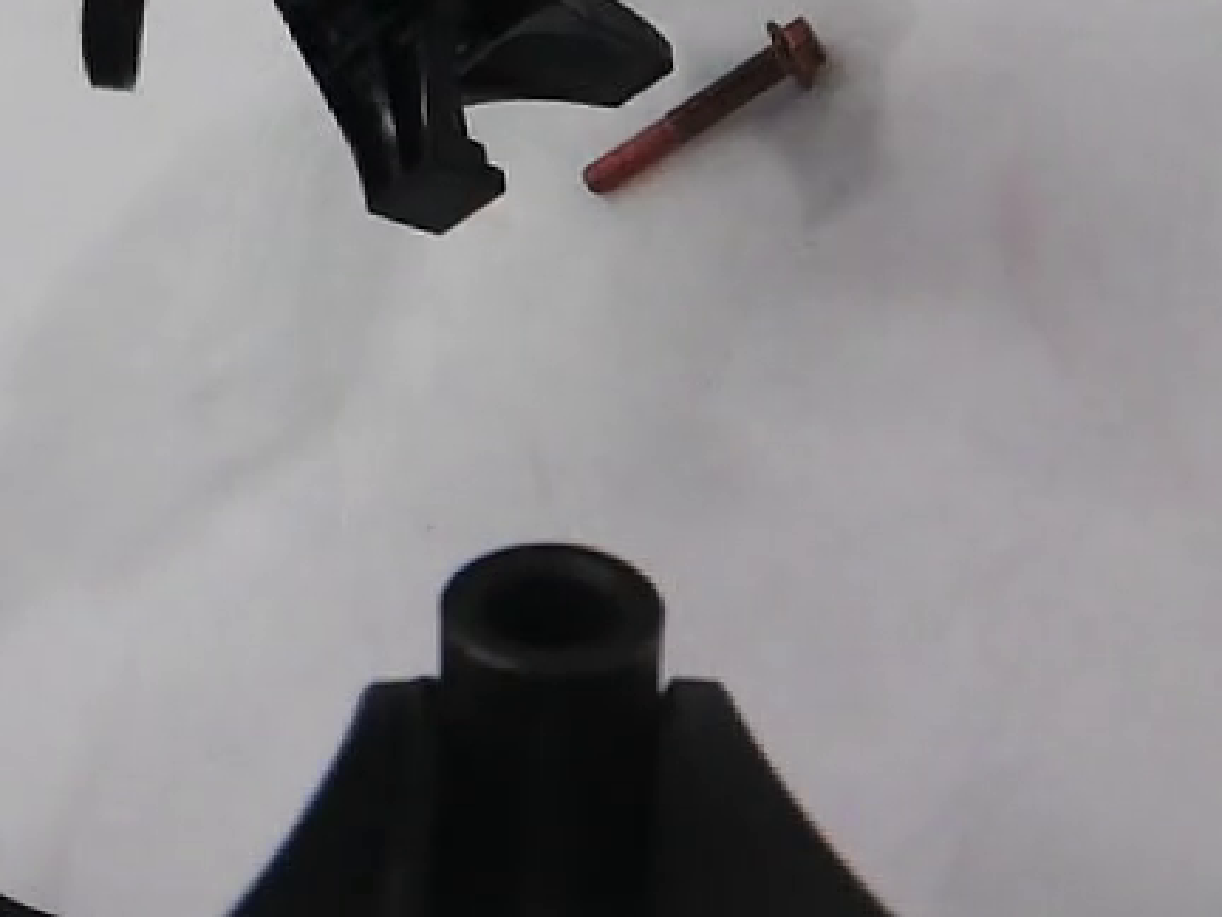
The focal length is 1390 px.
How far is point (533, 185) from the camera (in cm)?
40.3
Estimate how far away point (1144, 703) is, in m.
0.300
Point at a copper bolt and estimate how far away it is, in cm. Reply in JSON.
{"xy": [793, 58], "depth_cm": 36.4}
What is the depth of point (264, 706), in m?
0.393
